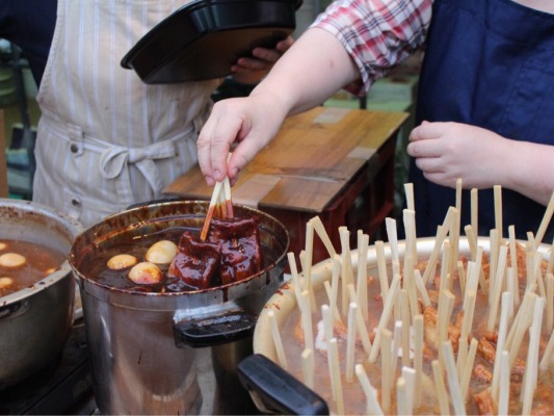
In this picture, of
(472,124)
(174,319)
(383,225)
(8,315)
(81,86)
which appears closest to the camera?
(174,319)

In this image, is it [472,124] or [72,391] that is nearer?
[72,391]

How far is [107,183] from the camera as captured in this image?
1.97m

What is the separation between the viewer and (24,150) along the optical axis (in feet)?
12.0

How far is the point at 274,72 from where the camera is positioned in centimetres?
137

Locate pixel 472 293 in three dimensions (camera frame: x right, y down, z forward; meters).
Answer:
(0.24, 0.10, 0.81)

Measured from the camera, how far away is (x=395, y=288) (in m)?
0.87

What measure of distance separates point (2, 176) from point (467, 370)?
1498mm

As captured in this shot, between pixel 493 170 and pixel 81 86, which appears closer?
pixel 493 170

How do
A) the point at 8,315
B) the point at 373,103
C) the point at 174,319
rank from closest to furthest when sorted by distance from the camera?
the point at 174,319
the point at 8,315
the point at 373,103

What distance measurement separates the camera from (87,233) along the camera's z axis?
1.14 m

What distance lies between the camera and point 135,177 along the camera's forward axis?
1.98 m

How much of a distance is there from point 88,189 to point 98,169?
0.09 m

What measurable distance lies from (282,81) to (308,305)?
2.06ft

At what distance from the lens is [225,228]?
3.53 ft

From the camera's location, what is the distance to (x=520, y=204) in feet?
4.71

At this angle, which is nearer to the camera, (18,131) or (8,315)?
(8,315)

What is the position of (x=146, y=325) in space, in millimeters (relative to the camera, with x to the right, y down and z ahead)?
(-188, 168, 953)

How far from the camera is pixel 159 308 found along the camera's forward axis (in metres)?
0.93

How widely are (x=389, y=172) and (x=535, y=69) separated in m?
1.03

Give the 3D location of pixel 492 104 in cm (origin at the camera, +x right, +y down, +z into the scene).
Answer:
(46, -22, 144)

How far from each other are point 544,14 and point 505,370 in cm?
88

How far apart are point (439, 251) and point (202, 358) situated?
39cm
